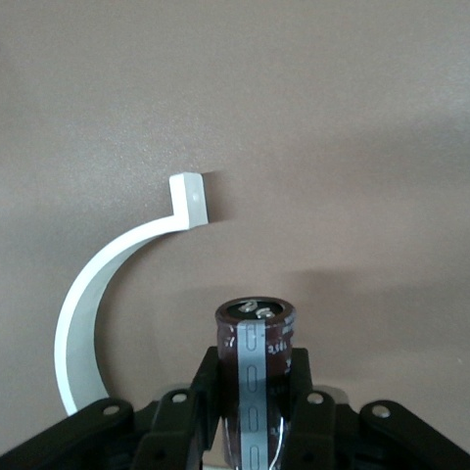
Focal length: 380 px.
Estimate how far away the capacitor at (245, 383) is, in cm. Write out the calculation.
Real span ≈ 2.4 cm
Endpoints: (221, 383), (287, 383)
Span in pixels = 287 - 221 = 66 px
Depth = focal length × real span / span in pixels = 380 × 2.4 / 66 = 13.8 cm
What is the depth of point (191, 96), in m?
0.183
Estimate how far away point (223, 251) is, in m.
0.196
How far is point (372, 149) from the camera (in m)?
0.179
